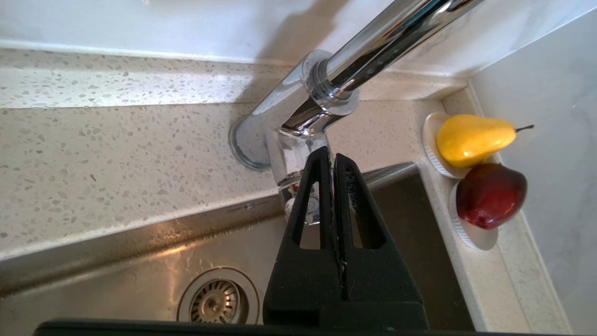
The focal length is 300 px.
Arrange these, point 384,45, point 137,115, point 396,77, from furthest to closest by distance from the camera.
point 396,77
point 137,115
point 384,45

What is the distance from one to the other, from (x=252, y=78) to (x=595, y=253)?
50.7 centimetres

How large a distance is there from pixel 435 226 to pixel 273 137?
0.948 feet

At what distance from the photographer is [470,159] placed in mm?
431

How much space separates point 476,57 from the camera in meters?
0.411

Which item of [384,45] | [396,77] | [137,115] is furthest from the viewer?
[396,77]

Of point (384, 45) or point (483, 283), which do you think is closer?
point (384, 45)

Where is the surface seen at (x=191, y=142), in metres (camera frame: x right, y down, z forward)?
(-0.092, -0.026, 0.259)

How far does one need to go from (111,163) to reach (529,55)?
53.6 cm

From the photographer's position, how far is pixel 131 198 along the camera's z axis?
8.63 inches

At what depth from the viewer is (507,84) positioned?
17.88 inches

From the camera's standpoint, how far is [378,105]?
420mm

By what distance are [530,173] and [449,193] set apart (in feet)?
0.453

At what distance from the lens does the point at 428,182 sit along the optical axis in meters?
0.428

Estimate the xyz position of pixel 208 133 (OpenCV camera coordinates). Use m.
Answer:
(-0.081, -0.035, 0.269)

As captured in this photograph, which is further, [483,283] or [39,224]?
[483,283]

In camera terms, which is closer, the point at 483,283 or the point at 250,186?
the point at 250,186

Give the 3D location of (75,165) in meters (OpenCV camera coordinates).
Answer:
(-0.155, -0.005, 0.207)

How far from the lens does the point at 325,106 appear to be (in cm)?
21.1

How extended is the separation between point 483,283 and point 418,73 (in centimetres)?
31.6

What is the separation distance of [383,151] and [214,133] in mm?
231

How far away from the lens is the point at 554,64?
1.336ft

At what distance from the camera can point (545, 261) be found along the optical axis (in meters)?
0.454
